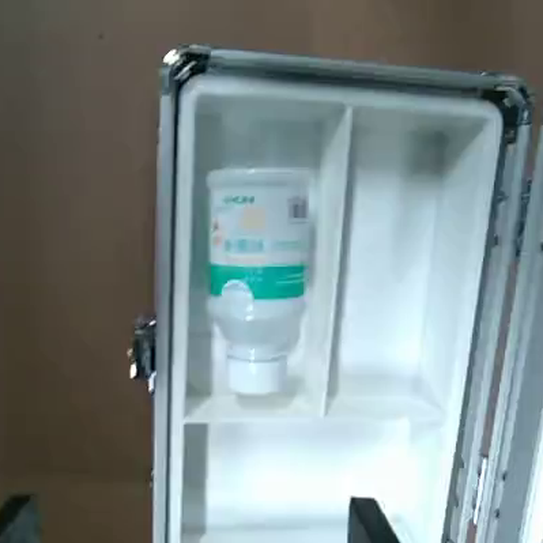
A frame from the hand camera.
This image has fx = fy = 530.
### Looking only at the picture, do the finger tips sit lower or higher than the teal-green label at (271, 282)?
lower

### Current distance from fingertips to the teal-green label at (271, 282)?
10.0 centimetres

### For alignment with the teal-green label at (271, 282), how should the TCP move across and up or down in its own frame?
right: 2.7 centimetres; up: 6.3 centimetres

